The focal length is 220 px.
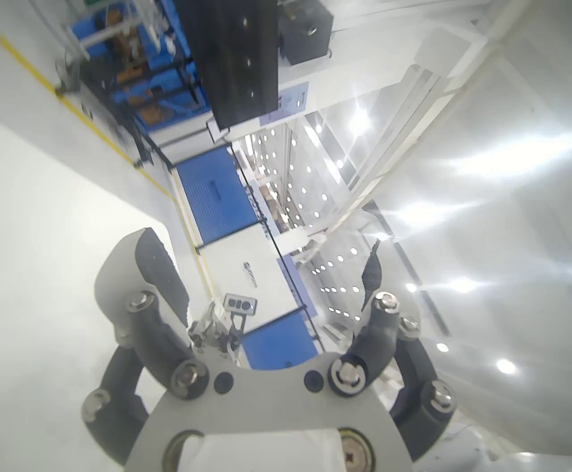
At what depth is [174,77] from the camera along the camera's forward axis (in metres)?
2.290

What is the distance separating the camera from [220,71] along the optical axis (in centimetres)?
198.2

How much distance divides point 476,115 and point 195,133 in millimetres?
5931

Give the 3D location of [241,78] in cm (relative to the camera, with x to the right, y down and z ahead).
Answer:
(-37.0, -161.5, 214.6)

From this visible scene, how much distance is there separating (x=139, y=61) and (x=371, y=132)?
5.704 m

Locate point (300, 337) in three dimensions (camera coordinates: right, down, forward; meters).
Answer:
(0.321, 1.464, 3.065)

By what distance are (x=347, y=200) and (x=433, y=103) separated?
346.5 cm

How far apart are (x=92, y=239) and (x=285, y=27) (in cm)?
366.5

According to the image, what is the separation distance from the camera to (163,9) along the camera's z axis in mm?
2243

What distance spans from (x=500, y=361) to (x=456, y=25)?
23.975 feet

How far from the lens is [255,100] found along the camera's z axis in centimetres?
247.1

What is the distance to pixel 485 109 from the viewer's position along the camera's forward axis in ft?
13.876

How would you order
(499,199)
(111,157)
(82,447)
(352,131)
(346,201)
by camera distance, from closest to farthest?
(82,447), (111,157), (499,199), (352,131), (346,201)

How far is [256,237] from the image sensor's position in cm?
333.8

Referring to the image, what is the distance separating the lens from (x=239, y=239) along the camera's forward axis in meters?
3.342

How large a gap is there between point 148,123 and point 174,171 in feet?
3.245

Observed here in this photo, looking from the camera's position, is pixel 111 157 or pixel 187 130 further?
pixel 187 130

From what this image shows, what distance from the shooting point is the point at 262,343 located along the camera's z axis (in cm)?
306.7

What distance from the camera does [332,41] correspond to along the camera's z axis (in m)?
3.228

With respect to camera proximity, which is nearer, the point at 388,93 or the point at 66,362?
the point at 66,362

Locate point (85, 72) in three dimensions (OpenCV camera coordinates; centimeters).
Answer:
(-157.7, -133.3, 158.4)

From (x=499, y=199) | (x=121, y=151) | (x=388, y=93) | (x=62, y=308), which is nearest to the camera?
(x=62, y=308)
